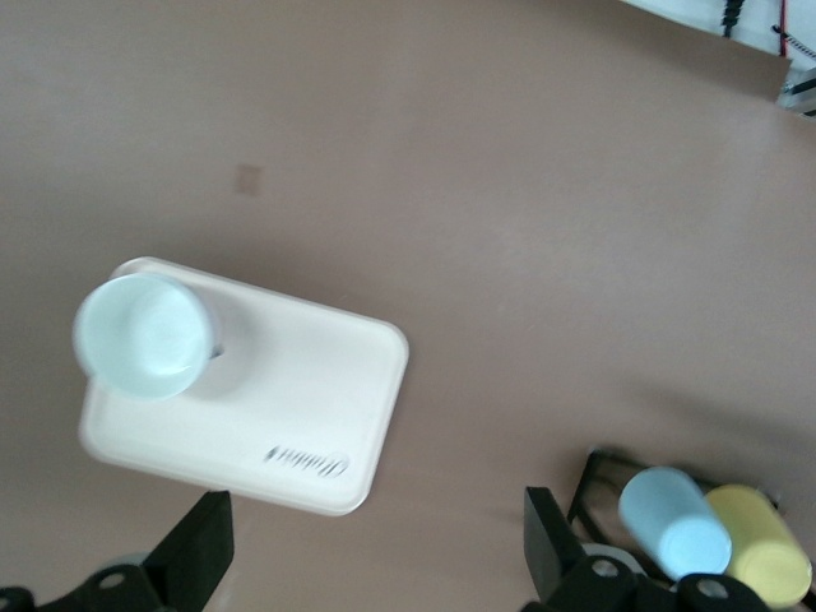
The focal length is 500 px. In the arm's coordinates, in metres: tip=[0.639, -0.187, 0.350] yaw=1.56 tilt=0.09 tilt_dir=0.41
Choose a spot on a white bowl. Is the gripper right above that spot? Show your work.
White bowl: pixel (143, 328)
Where the gripper would land: (389, 313)
Gap right in the image ≈ -0.243 m
Gap up in the image ≈ -0.005 m
Image right, in the arm's axes = (cos(yaw), sin(yaw)) = (cos(1.56), sin(1.56)) = (0.011, 1.000)
Image up, in the arm's axes = (-sin(yaw), cos(yaw)) = (-1.000, 0.011)
Move = gap right × image right + gap up × image up = -0.243 × (0.011, 1.000) + (-0.005) × (-1.000, 0.011) = (0.002, -0.243) m
New position = tip + move = (0.639, -0.187) + (0.002, -0.243) = (0.641, -0.430) m
Length of the move = √(0.002² + (-0.243)²) = 0.243 m
Lined up (within 0.02 m)? 0.243 ≥ 0.02, so no
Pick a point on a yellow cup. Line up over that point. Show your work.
Yellow cup: pixel (769, 561)
Where the gripper would land: (389, 313)
Gap right in the image ≈ 0.325 m
Gap up in the image ≈ -0.202 m
Image right, in the arm's axes = (cos(yaw), sin(yaw)) = (cos(1.56), sin(1.56)) = (0.011, 1.000)
Image up, in the arm's axes = (-sin(yaw), cos(yaw)) = (-1.000, 0.011)
Move = gap right × image right + gap up × image up = 0.325 × (0.011, 1.000) + (-0.202) × (-1.000, 0.011) = (0.206, 0.323) m
New position = tip + move = (0.639, -0.187) + (0.206, 0.323) = (0.845, 0.136) m
Length of the move = √(0.206² + 0.323²) = 0.383 m
Lined up before the move (within 0.02 m)? 0.383 ≥ 0.02, so no
